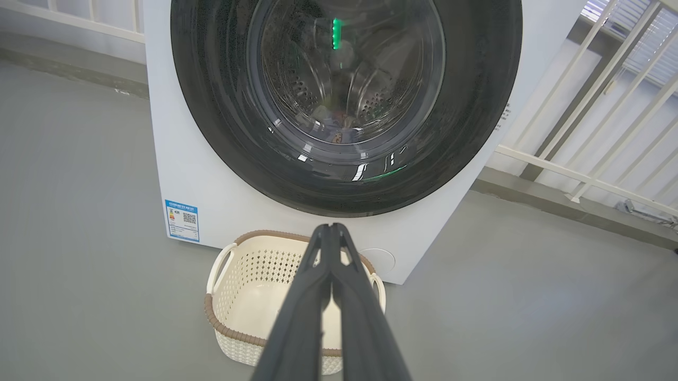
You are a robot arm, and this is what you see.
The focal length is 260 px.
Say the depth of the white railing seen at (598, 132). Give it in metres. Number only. 1.127
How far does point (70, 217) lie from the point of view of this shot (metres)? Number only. 0.565
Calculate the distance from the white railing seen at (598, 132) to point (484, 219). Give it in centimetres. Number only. 70.2
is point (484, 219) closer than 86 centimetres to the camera no
